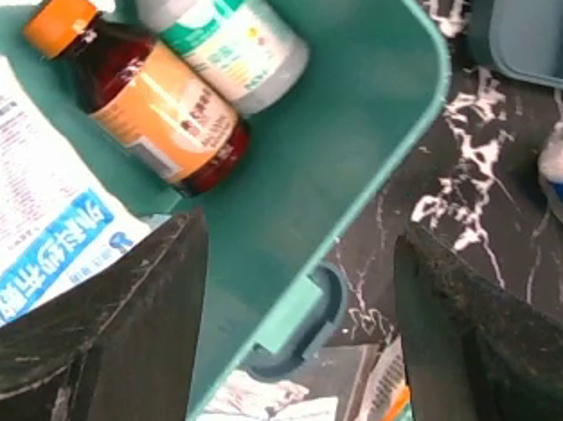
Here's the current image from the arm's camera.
Next: overall length of the brown bottle seen at <141, 90>. [mm] Just the number.
Answer: 99
what's the real distance the white bottle seen at <196, 0> to the brown bottle seen at <141, 90>
[mm] Just the number.
Answer: 43
Width of the brown bottle seen at <141, 90> please. [mm] Just the number.
Answer: 40
